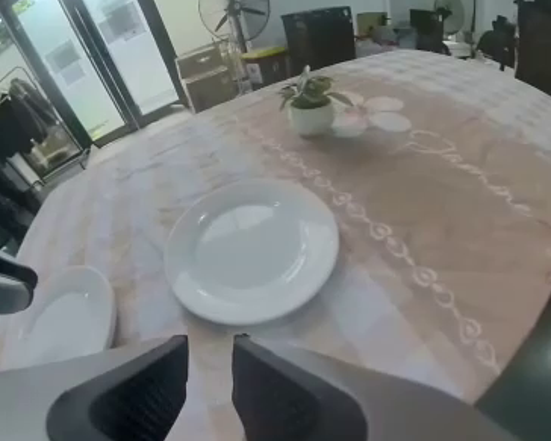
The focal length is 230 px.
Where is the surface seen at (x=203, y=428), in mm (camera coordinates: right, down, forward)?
(-36, 129, 106)

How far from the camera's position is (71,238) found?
0.778 feet

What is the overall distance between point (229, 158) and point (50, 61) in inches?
129.30

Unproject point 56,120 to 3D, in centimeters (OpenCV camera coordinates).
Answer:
(-259.3, -128.8, 181.1)

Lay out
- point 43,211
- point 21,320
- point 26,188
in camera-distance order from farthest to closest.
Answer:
point 26,188, point 43,211, point 21,320

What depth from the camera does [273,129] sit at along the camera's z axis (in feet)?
1.122

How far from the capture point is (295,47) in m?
2.240

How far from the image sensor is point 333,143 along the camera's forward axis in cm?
29.2

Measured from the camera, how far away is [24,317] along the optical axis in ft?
0.479

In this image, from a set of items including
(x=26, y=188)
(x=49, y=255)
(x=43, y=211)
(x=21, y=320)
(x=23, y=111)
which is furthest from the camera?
(x=26, y=188)

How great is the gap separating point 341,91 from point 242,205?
1.104ft

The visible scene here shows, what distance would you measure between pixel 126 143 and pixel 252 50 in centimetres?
188.0

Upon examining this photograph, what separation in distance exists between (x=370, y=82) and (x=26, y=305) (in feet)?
2.029

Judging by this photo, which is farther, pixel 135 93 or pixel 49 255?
pixel 135 93

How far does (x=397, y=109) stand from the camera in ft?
1.105

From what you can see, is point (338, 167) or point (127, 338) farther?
point (338, 167)

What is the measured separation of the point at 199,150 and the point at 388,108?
0.311m

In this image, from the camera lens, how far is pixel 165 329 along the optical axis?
0.498 ft

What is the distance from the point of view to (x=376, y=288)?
6.37 inches

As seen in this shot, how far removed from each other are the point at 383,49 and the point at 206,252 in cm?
324.4

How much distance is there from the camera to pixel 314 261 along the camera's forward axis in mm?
179

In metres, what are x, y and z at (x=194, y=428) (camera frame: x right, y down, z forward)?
(-0.042, 0.131, 0.106)

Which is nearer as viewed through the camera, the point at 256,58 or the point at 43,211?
the point at 43,211
